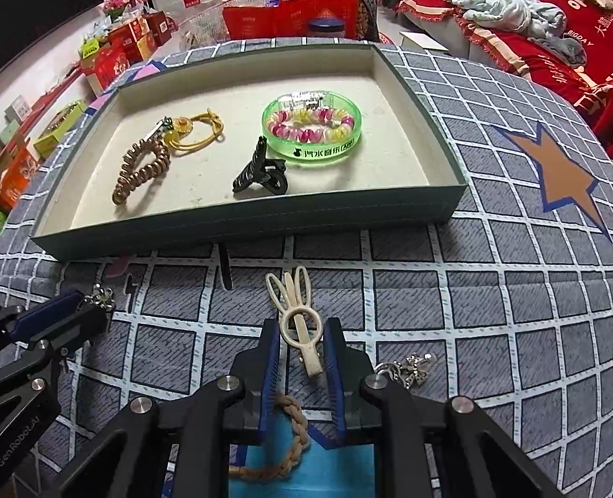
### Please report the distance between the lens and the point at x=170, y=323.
roughly 0.141 m

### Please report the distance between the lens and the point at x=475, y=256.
roughly 0.154 m

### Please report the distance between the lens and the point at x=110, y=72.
roughly 1.454 m

